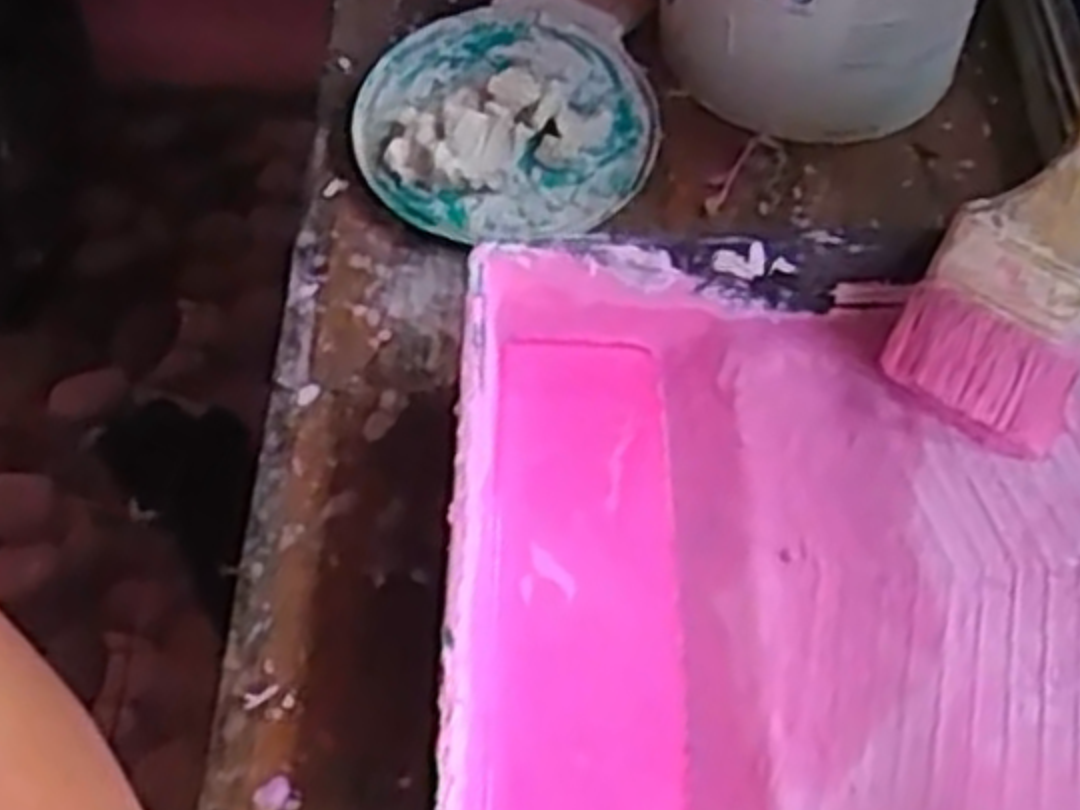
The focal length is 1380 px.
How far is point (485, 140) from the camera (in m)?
0.72
